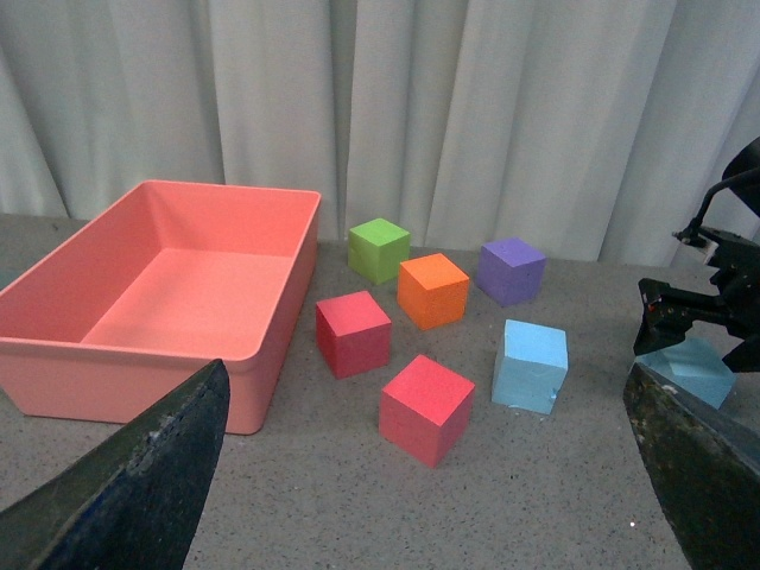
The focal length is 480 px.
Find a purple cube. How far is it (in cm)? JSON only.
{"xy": [511, 266], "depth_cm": 58.1}
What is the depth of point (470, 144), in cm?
62.5
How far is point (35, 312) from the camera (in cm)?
43.9
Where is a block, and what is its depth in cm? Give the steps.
Position in the image: (425, 403)
Edges: (399, 447), (449, 369)
Apparent size = √((449 − 399)² + (447 − 369)²) = 93 px
Physical size ≈ 8.1 cm
Distance from the camera = focal length × physical size ÷ apparent size = 480 × 8.1 ÷ 93 = 41.8 cm
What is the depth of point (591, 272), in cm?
70.1
